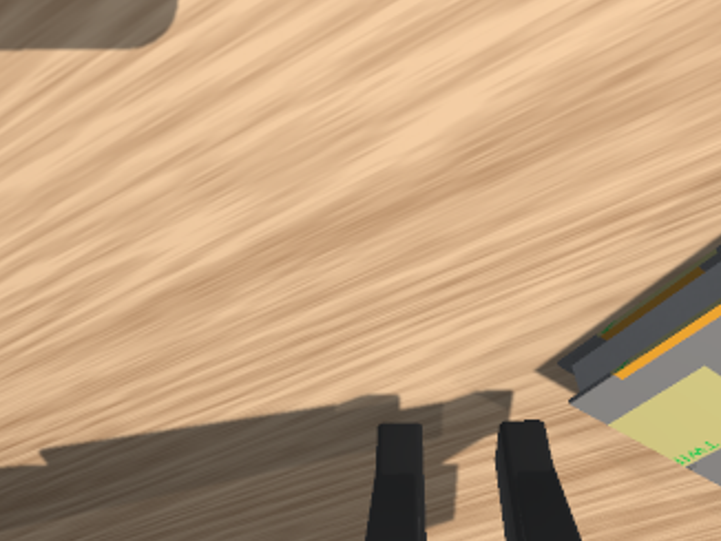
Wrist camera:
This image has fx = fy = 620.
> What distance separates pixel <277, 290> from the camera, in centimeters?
10.2 cm from the camera.
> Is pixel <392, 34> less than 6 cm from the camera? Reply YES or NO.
NO
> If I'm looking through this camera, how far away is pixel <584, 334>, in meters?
Roughly 0.108 m from the viewpoint.
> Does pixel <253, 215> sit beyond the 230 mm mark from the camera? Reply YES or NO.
NO
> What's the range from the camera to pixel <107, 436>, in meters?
0.129 m from the camera.
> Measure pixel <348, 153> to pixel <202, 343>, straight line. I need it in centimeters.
Approximately 4.6 cm.
